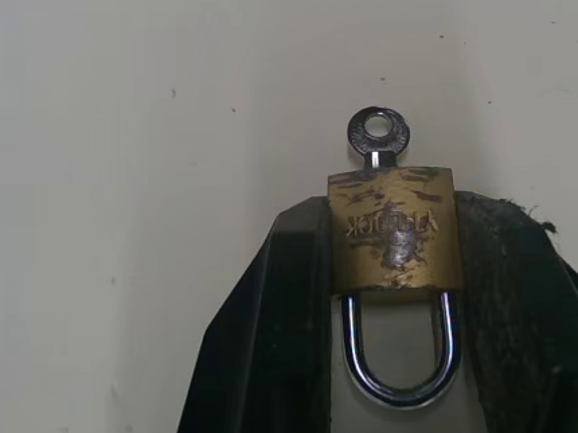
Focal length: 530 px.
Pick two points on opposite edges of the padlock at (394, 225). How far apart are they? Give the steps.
Real span: about 5.7 cm
Edges: (389, 110), (402, 408)
Span in pixels = sqrt((402 - 389)^2 + (408 - 110)^2) = 298 px
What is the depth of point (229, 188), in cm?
11.2
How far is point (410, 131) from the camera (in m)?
0.113
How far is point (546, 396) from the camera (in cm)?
6.0
